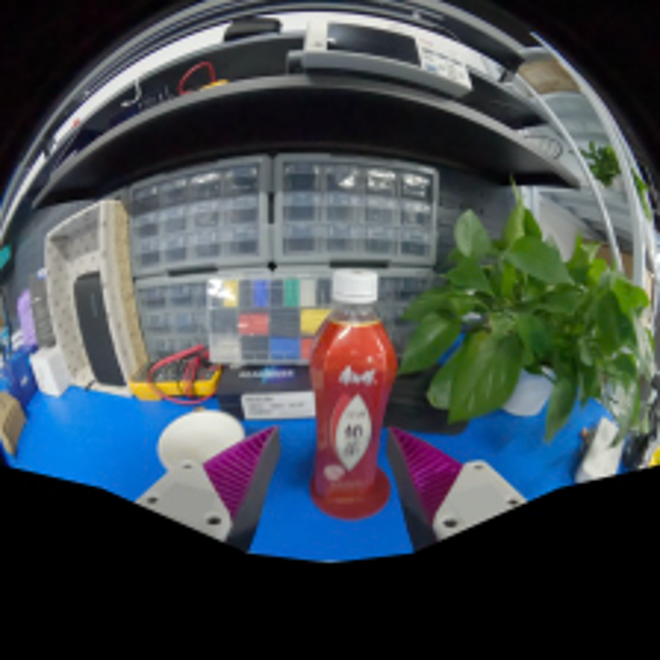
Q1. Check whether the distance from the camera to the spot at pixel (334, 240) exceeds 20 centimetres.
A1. Yes.

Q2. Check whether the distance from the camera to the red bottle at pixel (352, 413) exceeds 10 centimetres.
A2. Yes.

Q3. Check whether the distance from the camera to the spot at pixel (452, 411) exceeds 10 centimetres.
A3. Yes.

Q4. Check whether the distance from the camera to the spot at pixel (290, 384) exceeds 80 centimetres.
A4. No.

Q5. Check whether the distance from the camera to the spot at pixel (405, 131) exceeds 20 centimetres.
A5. Yes.

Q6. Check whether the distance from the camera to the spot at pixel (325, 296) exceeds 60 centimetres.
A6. No.

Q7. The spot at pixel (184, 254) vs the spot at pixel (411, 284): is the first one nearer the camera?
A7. Yes.

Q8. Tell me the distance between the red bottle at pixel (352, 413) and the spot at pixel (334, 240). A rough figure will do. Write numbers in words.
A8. Thirty centimetres.

